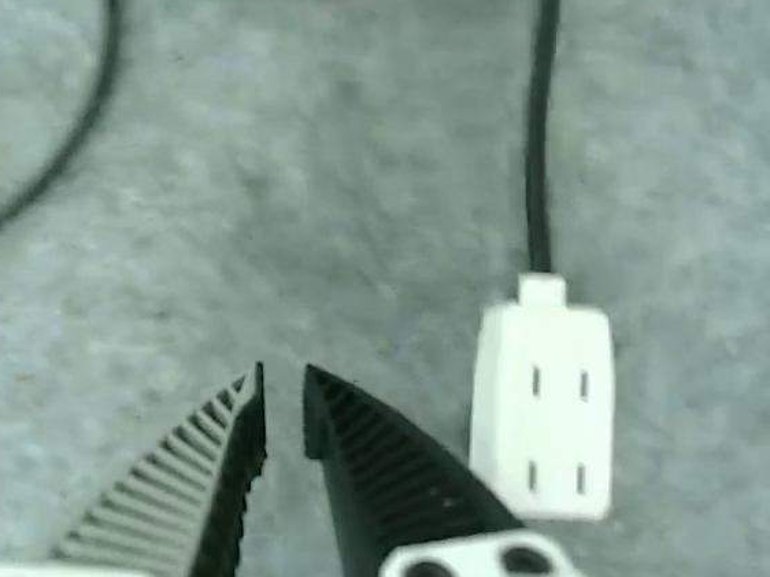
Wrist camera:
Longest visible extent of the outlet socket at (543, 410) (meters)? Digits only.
0.061
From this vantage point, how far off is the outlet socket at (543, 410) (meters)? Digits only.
0.148
